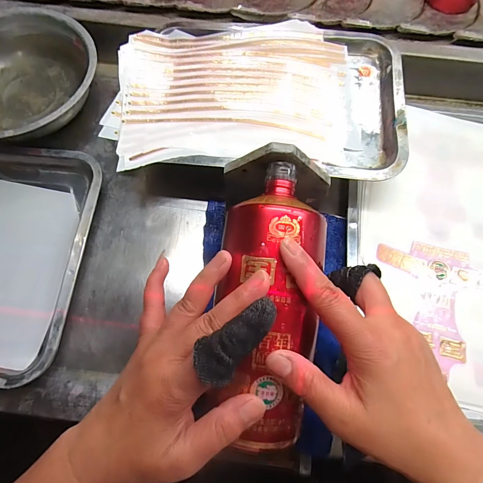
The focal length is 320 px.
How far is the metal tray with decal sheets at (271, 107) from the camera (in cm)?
36.2
